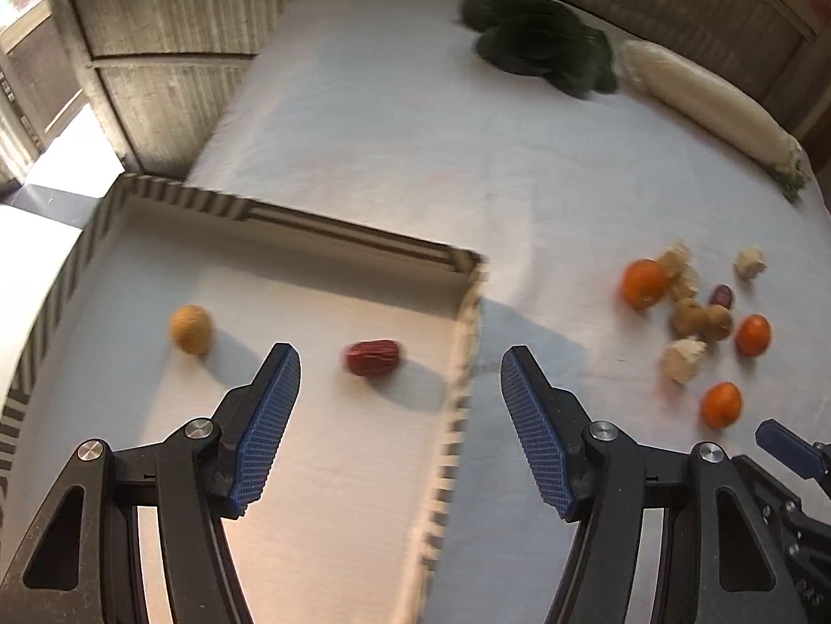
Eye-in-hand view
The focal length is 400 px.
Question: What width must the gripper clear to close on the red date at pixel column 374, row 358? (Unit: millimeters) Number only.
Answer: 27

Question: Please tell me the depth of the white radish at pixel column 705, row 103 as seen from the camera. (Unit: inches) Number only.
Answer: 12.9

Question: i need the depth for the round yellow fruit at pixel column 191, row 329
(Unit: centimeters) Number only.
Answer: 17.1

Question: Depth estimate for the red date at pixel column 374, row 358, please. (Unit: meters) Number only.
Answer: 0.178

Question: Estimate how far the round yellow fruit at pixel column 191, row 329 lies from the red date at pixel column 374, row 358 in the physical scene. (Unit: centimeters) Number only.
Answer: 9.0

